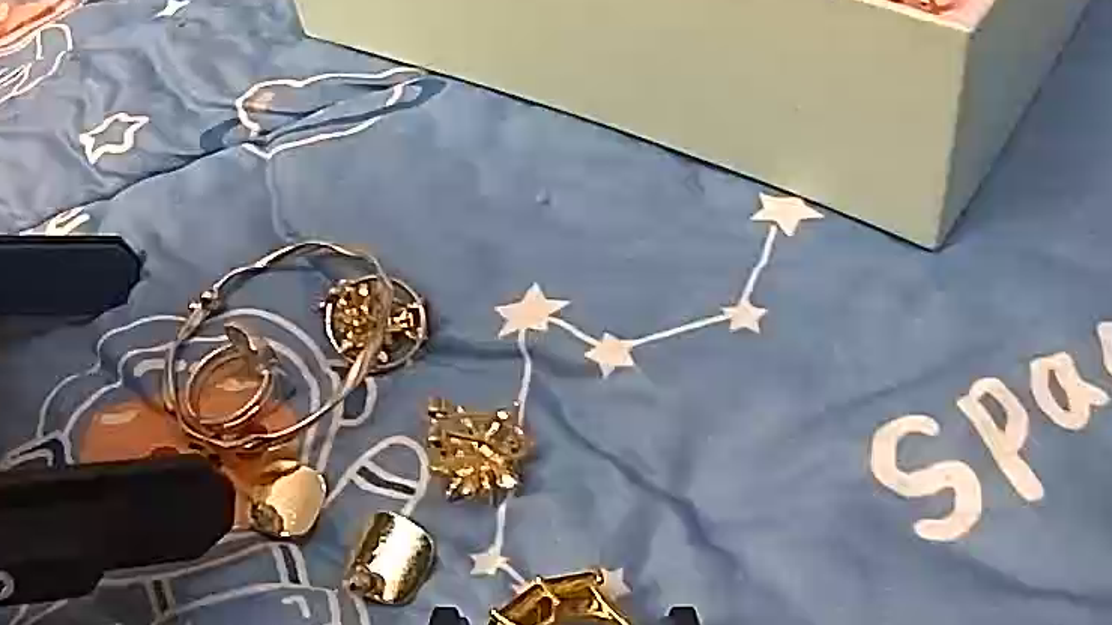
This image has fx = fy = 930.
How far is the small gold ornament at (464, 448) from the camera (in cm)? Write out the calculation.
Actual span ≈ 1.8 cm
Opposite edges: (427, 446), (530, 454)
Apparent span = √((530 - 427)² + (454 - 446)²) = 103 px
Depth = focal length · actual span / apparent span = 930 · 1.8 / 103 = 16.3 cm
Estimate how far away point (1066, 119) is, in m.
0.187
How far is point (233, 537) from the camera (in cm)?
14.7
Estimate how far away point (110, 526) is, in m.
0.121
